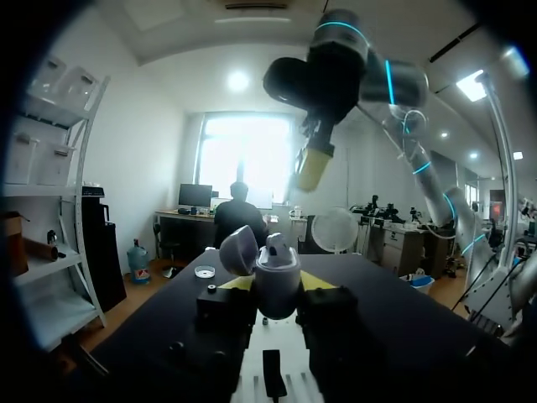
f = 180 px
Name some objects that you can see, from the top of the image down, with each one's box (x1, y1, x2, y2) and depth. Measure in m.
1. computer monitor: [178, 184, 212, 207], 2.519 m
2. white round fan: [311, 207, 358, 254], 1.240 m
3. gray desk: [155, 209, 214, 222], 2.067 m
4. black office chair: [153, 222, 182, 279], 1.817 m
5. blue water bottle: [127, 239, 150, 284], 1.353 m

